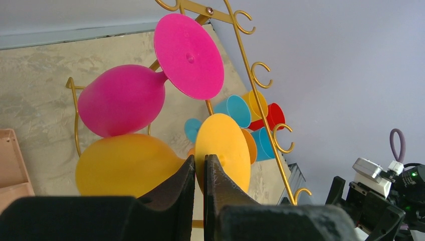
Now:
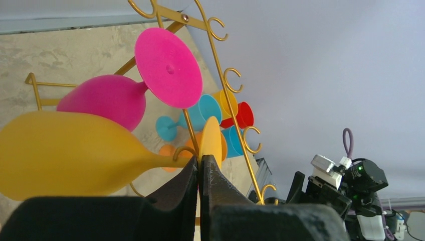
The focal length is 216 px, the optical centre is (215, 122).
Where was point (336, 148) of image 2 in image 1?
[380, 153]
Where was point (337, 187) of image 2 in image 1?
[385, 195]
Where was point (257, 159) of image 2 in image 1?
[289, 165]
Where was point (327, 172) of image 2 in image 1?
[372, 178]
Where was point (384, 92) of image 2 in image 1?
out of view
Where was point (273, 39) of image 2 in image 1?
[305, 37]
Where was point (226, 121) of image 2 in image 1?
[256, 123]
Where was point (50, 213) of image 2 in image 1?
on the gripper
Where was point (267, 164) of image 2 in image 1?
[300, 170]
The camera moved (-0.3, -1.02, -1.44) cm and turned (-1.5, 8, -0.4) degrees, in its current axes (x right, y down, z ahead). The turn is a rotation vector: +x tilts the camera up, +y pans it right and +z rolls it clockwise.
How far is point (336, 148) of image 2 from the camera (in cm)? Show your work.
Same point in image 1: (380, 153)
Lens distortion: small
Without the rotation = (380, 153) rotated by (1.5, -8, 0.4) degrees = (336, 146)
Shift in y = 146 − 148 = -2 px, too small to triangulate
Depth by eye ≈ 84.1 cm
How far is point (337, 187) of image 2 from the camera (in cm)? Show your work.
Same point in image 1: (385, 195)
Lens distortion: small
Without the rotation = (385, 195) rotated by (1.5, -8, 0.4) degrees = (339, 183)
Shift in y = 183 − 187 = -4 px, too small to triangulate
Depth by eye ≈ 45.3 cm
